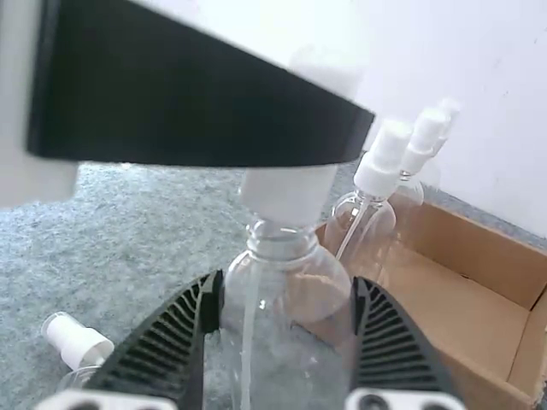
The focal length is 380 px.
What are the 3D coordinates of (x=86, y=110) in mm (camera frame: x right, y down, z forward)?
(-26, -13, 52)

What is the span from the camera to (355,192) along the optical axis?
246mm

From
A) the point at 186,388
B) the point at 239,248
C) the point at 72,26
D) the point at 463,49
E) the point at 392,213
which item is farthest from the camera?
the point at 463,49

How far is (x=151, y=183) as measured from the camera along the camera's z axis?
1.395 feet

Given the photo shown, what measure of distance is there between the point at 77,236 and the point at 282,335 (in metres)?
0.275

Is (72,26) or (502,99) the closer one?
(72,26)

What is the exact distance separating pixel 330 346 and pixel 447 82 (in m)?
0.456

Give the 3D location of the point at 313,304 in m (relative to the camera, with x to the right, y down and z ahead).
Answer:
(0.010, 0.031, 0.122)

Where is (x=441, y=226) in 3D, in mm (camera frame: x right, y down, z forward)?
(149, 19, 360)

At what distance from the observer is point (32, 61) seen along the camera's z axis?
4.7cm

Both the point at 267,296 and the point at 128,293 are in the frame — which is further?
the point at 128,293

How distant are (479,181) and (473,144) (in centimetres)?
4.8

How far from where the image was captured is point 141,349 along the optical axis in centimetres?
9.4

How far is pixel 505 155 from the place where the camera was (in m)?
0.465

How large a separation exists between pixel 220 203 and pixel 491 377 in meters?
0.287

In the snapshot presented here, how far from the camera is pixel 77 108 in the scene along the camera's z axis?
5.1cm

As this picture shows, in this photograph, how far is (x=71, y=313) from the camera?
0.878 ft

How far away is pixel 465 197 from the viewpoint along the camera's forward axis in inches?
20.13

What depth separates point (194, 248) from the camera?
343mm

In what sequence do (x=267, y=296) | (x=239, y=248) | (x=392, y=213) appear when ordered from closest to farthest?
(x=267, y=296)
(x=392, y=213)
(x=239, y=248)

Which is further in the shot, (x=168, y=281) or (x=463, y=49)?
(x=463, y=49)

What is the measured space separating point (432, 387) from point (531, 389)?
17.9 cm

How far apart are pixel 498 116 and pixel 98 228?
1.486 feet
